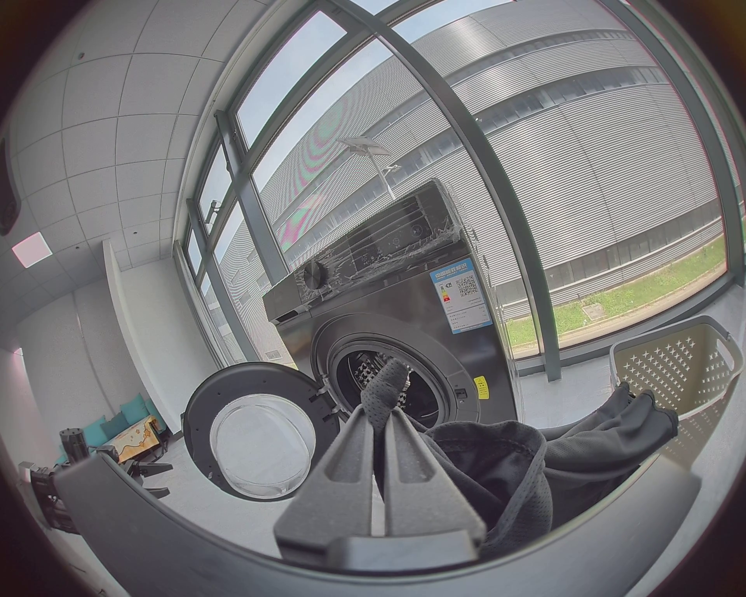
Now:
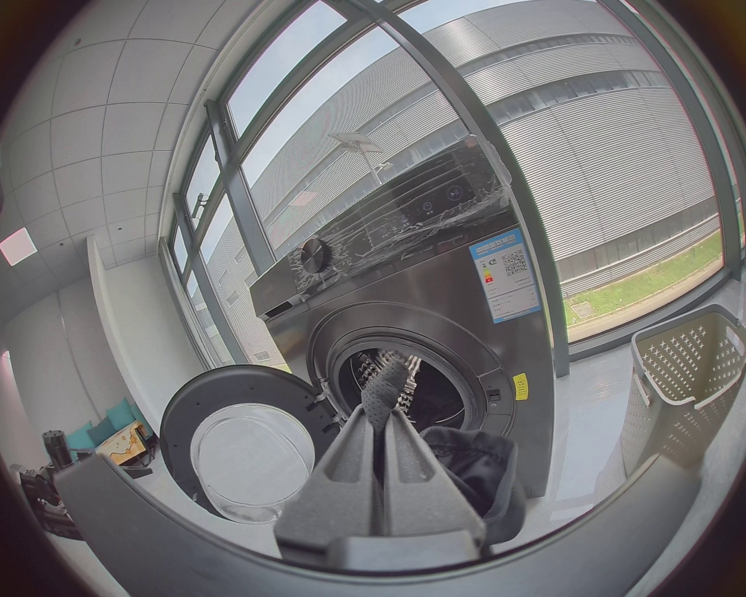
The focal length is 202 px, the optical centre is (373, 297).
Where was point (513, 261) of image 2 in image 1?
[466, 285]
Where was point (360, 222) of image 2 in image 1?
[347, 250]
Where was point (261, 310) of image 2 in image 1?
[272, 316]
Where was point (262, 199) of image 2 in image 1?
[272, 203]
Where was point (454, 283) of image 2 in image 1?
[419, 301]
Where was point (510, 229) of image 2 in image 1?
[462, 259]
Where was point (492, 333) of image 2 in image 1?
[453, 341]
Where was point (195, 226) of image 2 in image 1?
[208, 231]
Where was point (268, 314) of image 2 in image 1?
[278, 319]
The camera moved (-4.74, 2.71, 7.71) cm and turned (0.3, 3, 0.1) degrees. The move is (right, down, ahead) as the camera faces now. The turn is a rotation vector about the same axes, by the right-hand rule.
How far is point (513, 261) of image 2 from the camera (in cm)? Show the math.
In image 1: (466, 285)
Lens distortion: too large to triangulate
Depth by eye ≈ 21.5 cm
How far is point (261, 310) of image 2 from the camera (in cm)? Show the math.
In image 1: (272, 316)
Lens distortion: too large to triangulate
Depth by eye ≈ 47.1 cm
